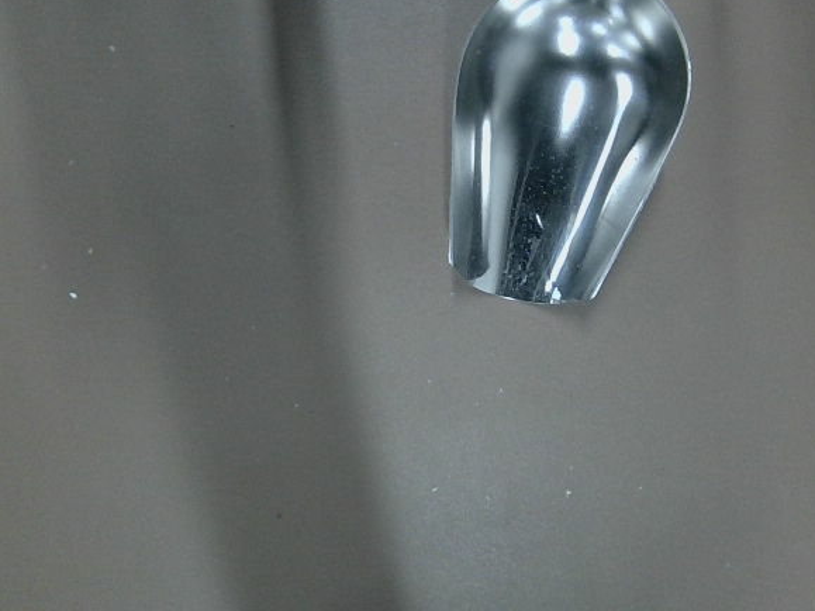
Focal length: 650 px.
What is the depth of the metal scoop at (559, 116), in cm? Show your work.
Real span ≈ 9.7 cm
Edge pixels: (456, 104), (676, 130)
Span in the image = √((676 − 456)² + (130 − 104)²) = 222 px
Distance from the camera = focal length × real span / span in the image = 650 × 9.7 / 222 = 28.4 cm
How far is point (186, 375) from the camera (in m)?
0.32
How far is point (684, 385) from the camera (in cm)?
32.3
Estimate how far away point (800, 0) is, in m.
0.30
